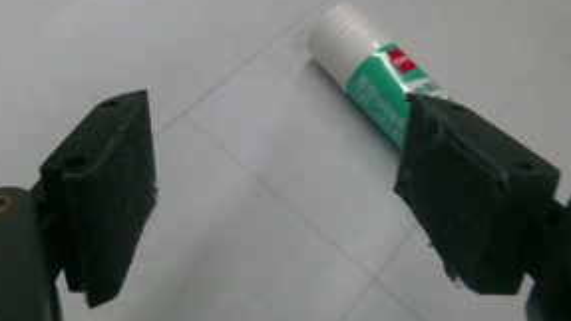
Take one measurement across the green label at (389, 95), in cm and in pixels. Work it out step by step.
True span: about 2.3 cm
Edge pixels: (370, 115), (418, 67)
Span in pixels = sqrt((418 - 370)^2 + (115 - 67)^2) = 68 px
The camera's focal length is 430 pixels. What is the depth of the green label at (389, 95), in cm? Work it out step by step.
Depth = focal length * true span / span in pixels = 430 * 2.3 / 68 = 14.5 cm
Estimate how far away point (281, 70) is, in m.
0.181
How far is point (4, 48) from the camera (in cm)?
17.9
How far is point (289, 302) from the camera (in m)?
0.138
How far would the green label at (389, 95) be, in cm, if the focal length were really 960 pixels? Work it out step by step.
Depth = focal length * true span / span in pixels = 960 * 2.3 / 68 = 32.5 cm
